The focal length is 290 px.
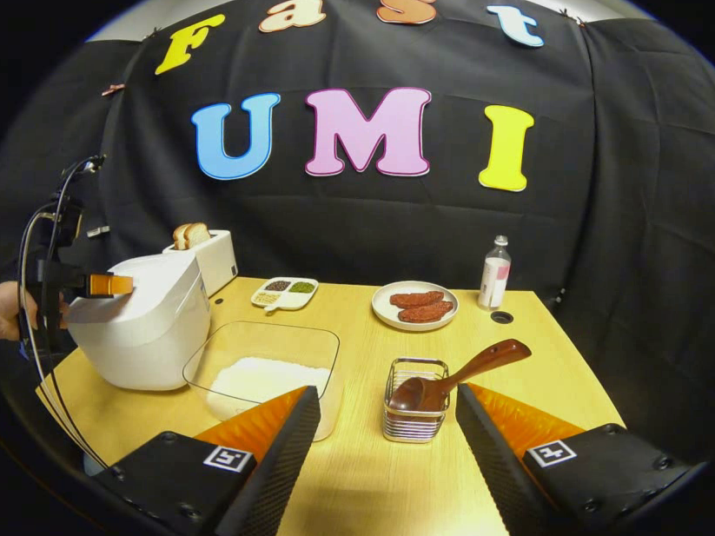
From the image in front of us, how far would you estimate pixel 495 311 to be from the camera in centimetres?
59.6

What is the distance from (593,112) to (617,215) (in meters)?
0.470

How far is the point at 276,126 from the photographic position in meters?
0.715

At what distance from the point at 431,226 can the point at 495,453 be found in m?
0.772

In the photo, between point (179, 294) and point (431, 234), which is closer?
point (179, 294)

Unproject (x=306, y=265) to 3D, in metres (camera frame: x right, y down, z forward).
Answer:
(-0.165, -0.009, 0.881)

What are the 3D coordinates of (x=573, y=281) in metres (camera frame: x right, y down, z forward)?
(0.775, 0.059, 0.783)

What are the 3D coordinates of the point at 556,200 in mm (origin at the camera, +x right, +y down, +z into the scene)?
(646, -256, 719)

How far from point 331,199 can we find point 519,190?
0.581m

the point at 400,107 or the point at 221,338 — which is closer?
the point at 221,338

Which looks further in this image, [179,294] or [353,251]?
[353,251]

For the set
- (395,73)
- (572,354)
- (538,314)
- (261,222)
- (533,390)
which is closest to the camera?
(533,390)

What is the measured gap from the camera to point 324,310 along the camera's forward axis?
2.141ft

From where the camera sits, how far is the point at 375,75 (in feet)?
2.063

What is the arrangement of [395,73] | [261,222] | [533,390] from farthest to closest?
[261,222], [395,73], [533,390]

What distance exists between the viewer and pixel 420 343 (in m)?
0.508

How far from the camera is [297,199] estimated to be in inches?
31.56

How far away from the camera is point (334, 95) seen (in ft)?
2.181

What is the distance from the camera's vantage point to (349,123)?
0.697m

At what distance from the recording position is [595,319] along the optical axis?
0.655m

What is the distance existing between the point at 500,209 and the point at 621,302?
0.524m

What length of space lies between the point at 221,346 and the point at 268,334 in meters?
0.088

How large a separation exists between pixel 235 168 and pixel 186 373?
71.4 centimetres
